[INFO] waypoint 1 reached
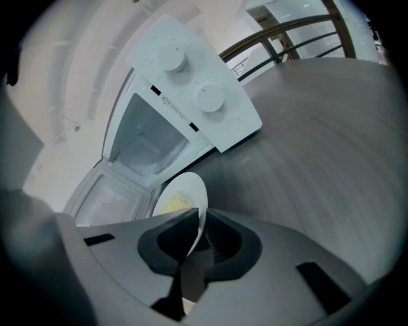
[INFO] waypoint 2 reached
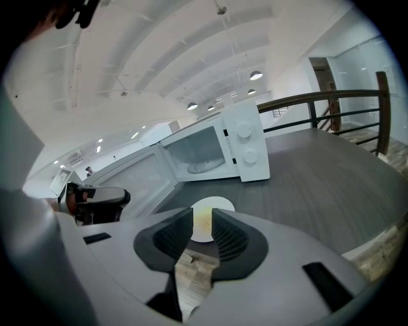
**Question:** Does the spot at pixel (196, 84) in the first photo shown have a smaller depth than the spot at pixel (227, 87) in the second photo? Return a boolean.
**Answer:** True

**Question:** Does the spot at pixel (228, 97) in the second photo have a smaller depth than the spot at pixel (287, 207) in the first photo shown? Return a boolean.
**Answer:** False

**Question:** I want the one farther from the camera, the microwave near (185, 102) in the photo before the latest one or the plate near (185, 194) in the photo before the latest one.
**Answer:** plate

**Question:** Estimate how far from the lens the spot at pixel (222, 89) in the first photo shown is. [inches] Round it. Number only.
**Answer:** 5

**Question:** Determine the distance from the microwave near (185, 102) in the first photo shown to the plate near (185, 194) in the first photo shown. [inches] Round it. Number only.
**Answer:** 6

